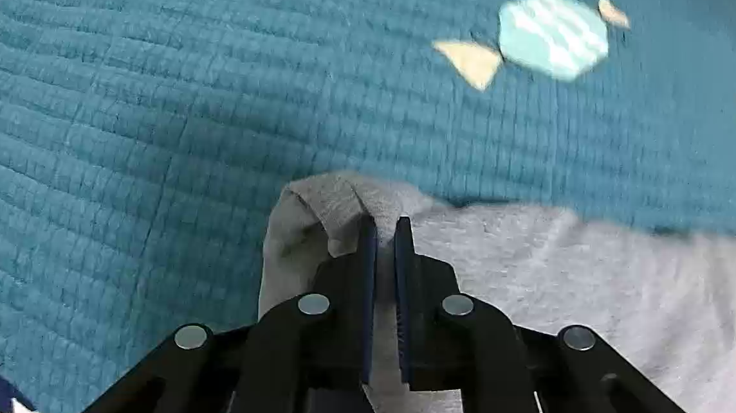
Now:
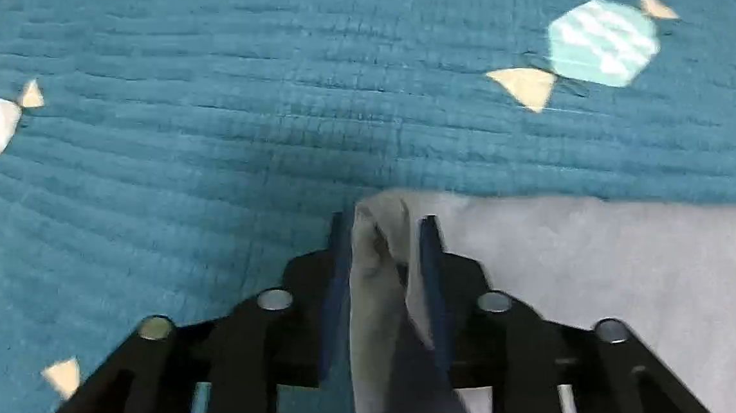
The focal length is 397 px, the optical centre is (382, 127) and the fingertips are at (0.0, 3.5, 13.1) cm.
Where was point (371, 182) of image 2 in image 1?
[298, 136]
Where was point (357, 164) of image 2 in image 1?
[285, 116]
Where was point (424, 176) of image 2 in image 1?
[354, 137]
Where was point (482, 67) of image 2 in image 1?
[428, 36]
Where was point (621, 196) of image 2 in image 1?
[558, 188]
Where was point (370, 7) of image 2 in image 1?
out of view
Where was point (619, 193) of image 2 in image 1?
[555, 184]
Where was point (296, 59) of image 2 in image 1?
[237, 1]
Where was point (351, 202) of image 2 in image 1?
[275, 157]
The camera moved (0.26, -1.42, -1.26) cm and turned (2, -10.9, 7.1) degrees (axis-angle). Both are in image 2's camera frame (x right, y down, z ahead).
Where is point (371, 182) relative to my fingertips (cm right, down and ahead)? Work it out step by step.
Same point in image 1: (298, 136)
Lens distortion: small
With the camera's turn undone = (298, 136) rotated by (-2, 10.9, -7.1) degrees = (377, 155)
Parallax in y = 155 - 182 = -27 px
Pixels from centre = 155 - 127 = 28 px
Depth = (focal length * move down - pixels from centre * move ahead) / parallax = (397 * (-1.42) - 28 * (-1.26)) / (-27) = (-563.74 - (-35.28)) / (-27) = -528.46 / (-27) = 19.6 cm
Right of the camera = (x - centre x) * depth / focal length = (371 - 382) * 19.6 / 397 = -0.5 cm
Down from the camera = (y - centre y) * depth / focal length = (182 - 127) * 19.6 / 397 = 2.7 cm
Offset = (right, down, depth) - fingertips = (-0.5, 2.7, 19.6) - (0.0, 3.5, 13.1) = (-0.5, -0.8, 6.5) cm
Between the fingers? no
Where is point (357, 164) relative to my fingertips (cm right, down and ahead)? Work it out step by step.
Same point in image 1: (285, 116)
Lens distortion: small
With the camera's turn undone = (285, 116) rotated by (-2, 10.9, -7.1) degrees = (362, 137)
Parallax in y = 137 - 164 = -27 px
Pixels from centre = 137 - 127 = 10 px
Depth = (focal length * move down - pixels from centre * move ahead) / parallax = (397 * (-1.42) - 10 * (-1.26)) / (-27) = (-563.74 - (-12.6)) / (-27) = -551.14 / (-27) = 20.4 cm
Right of the camera = (x - centre x) * depth / focal length = (357 - 382) * 20.4 / 397 = -1.3 cm
Down from the camera = (y - centre y) * depth / focal length = (164 - 127) * 20.4 / 397 = 1.9 cm
Offset = (right, down, depth) - fingertips = (-1.3, 1.9, 20.4) - (0.0, 3.5, 13.1) = (-1.3, -1.6, 7.3) cm
Between the fingers? no
